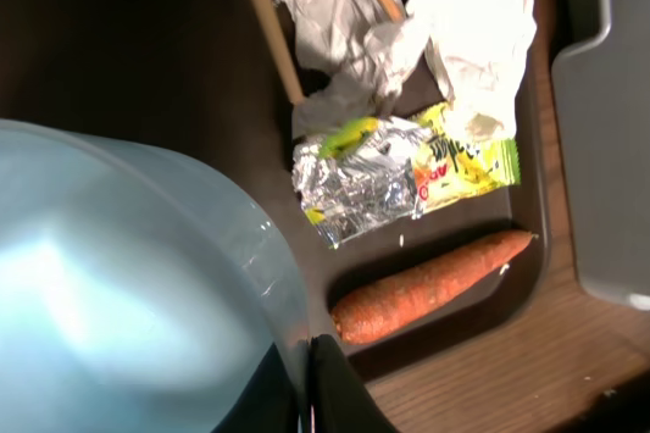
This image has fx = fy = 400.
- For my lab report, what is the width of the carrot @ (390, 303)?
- roughly 2.3 cm
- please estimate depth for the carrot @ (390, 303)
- roughly 19.9 cm
